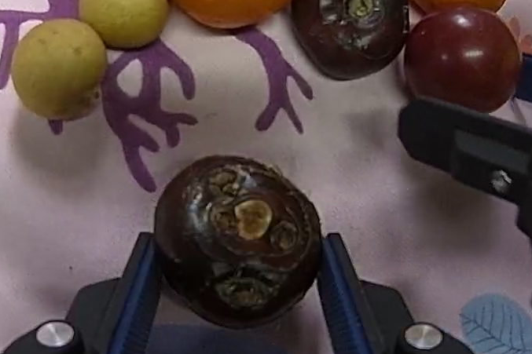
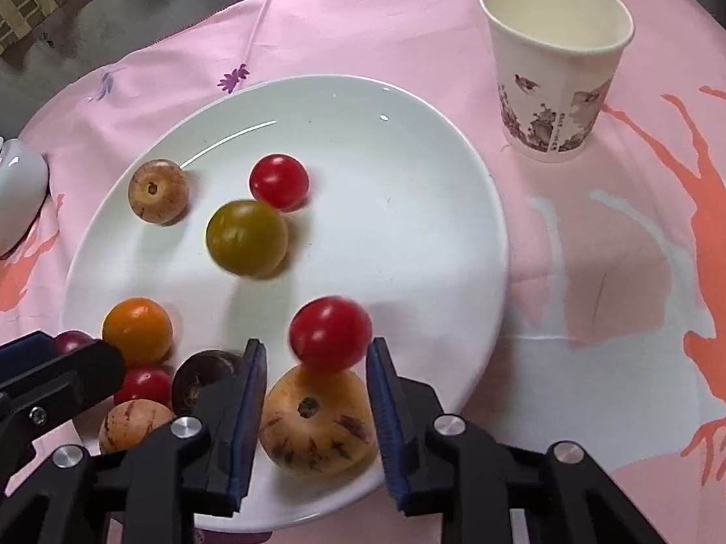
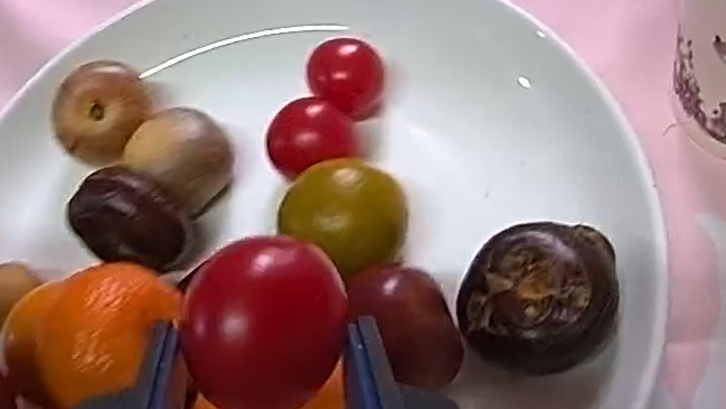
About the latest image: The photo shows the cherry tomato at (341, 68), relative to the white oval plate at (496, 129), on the left.
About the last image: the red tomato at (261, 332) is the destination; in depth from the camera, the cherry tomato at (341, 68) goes closer
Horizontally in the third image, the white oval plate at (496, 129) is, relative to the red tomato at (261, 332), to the right.
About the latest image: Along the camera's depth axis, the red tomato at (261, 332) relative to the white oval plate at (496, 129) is closer.
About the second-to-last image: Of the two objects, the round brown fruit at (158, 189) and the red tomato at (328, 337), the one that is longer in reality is the round brown fruit.
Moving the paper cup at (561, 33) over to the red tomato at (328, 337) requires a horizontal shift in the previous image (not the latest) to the left.
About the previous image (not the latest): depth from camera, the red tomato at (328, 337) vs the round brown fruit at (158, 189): closer
